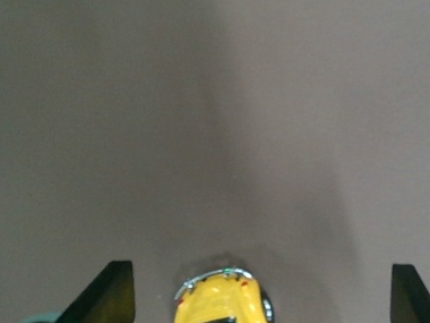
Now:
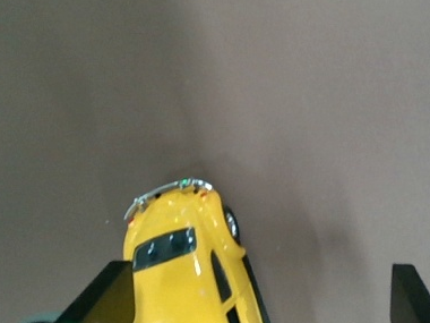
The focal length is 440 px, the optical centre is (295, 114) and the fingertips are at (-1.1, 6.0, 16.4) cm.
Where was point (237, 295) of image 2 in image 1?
out of view
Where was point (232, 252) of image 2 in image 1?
out of view
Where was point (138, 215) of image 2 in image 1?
[187, 297]
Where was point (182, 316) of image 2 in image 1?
out of view
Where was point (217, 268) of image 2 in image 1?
out of view
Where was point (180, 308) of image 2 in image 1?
out of view
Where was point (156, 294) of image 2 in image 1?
out of view
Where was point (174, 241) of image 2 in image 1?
out of view
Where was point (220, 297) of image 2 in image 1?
out of view
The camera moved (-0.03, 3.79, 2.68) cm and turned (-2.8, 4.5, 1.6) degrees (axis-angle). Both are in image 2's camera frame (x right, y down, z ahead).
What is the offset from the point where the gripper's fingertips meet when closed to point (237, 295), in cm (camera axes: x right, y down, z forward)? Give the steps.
Same point in image 1: out of view, so can't triangulate
Depth by eye ~ 16.9 cm
Right of the camera = (x - centre x) * depth / focal length = (237 - 295) * 16.9 / 440 = -2.2 cm
Down from the camera = (y - centre y) * depth / focal length = (295 - 114) * 16.9 / 440 = 7.0 cm
Offset = (right, down, depth) - fingertips = (-2.2, 7.0, 16.9) - (-1.1, 6.0, 16.4) = (-1.1, 1.0, 0.5) cm
Between the fingers? maybe
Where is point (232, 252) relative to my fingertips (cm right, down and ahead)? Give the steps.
Same point in image 1: out of view, so can't triangulate
Depth by eye ~ 17.8 cm
Right of the camera = (x - centre x) * depth / focal length = (232 - 295) * 17.8 / 440 = -2.5 cm
Down from the camera = (y - centre y) * depth / focal length = (252 - 114) * 17.8 / 440 = 5.6 cm
Offset = (right, down, depth) - fingertips = (-2.5, 5.6, 17.8) - (-1.1, 6.0, 16.4) = (-1.4, -0.4, 1.4) cm
Between the fingers? maybe
